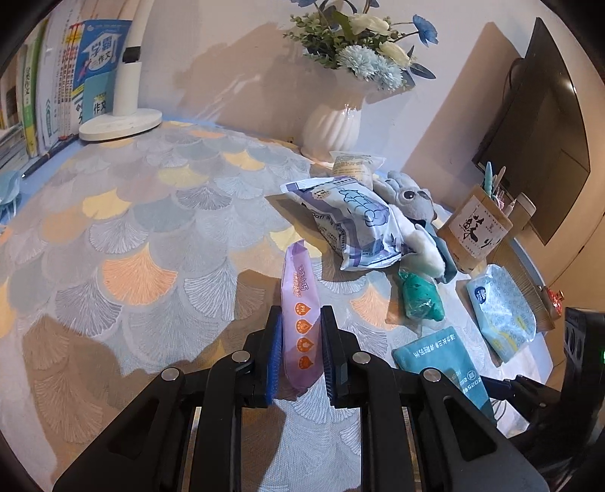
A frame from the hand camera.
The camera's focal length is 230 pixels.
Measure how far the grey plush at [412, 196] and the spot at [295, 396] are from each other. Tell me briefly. Around 303 mm, point to point.
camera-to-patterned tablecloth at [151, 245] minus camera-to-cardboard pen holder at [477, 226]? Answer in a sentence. My estimate is -119 mm.
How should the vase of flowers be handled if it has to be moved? Hold the vase steadily by its body and keep it upright so that the flowers don't tip it over.
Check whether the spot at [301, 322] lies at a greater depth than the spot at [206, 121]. No
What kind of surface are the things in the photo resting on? They are on a table covered with a cloth that has a scalloped, fan-like pattern.
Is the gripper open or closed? Partly open
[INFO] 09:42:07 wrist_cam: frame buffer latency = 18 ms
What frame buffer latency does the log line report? The log line reports a frame buffer latency of 18 ms.
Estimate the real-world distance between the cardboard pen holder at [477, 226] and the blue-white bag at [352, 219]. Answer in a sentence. I get 227 mm.
